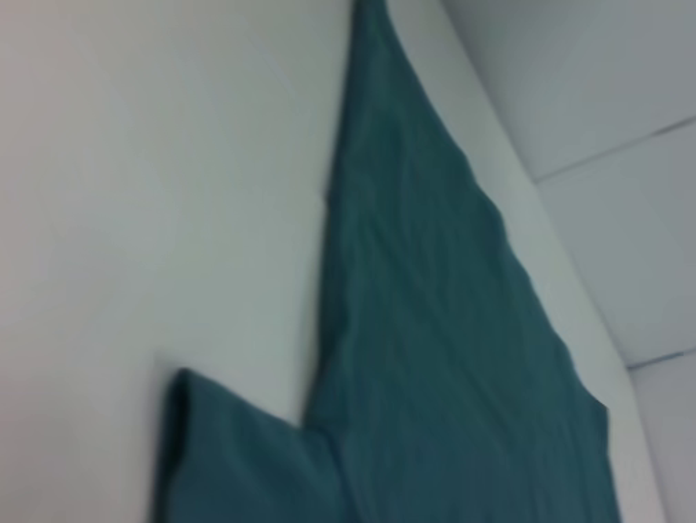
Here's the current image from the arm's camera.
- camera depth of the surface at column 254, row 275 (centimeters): 31.8
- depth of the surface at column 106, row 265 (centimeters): 23.8
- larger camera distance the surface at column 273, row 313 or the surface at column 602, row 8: surface at column 602, row 8
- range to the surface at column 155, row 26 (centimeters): 31.6
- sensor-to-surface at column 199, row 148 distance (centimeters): 31.3
